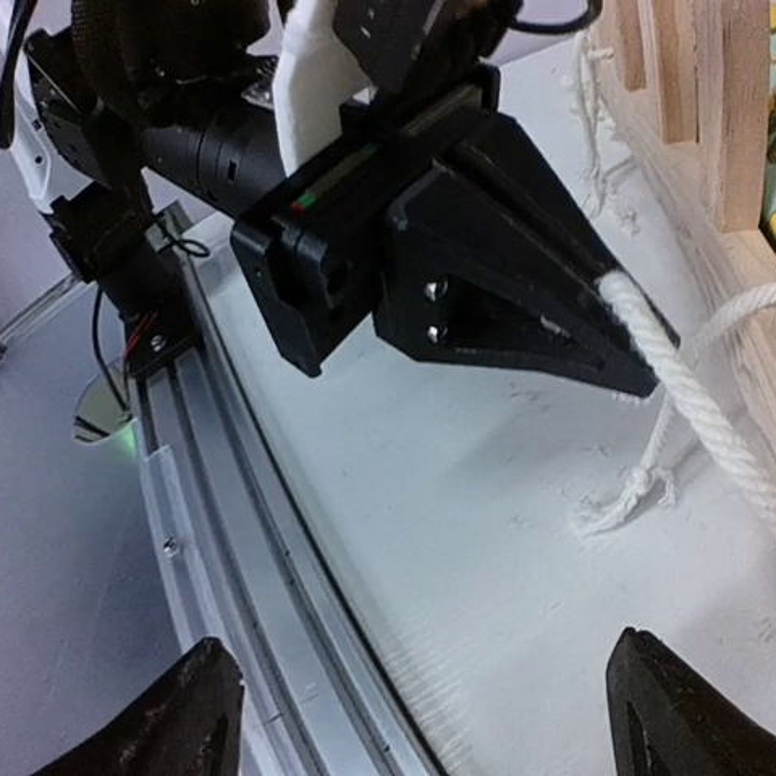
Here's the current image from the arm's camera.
The off-center distance of the slat located at (731, 25) from the gripper centerline is 0.086 m right.
Along the gripper's pointing direction, the slat located at (731, 25) lies ahead of the fingertips by 0.087 m.
